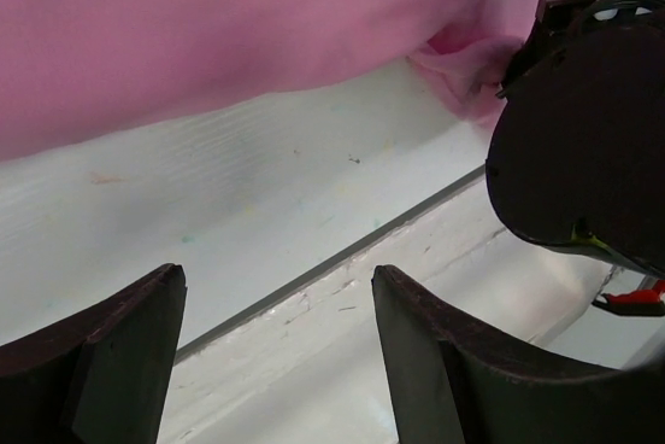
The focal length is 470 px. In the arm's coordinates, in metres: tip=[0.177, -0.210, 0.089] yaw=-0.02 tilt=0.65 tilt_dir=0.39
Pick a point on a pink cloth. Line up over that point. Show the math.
Pink cloth: pixel (57, 34)
Spot straight below the gripper: (174, 162)
Offset right in the picture ≈ -0.031 m
Offset up in the picture ≈ 0.060 m
Picture right, in the arm's axes = (cos(yaw), sin(yaw)) = (cos(-0.02), sin(-0.02)) = (1.000, -0.020)
Picture up, in the arm's axes = (-sin(yaw), cos(yaw)) = (0.020, 1.000)
Move = offset right × picture right + offset up × picture up = -0.031 × (1.000, -0.020) + 0.060 × (0.020, 1.000) = (-0.030, 0.061) m
New position = tip + move = (0.177, -0.210) + (-0.030, 0.061) = (0.147, -0.149) m
Distance to move = √((-0.030)² + 0.061²) = 0.068 m
Lined up already (within 0.02 m)? 0.068 ≥ 0.02, so no
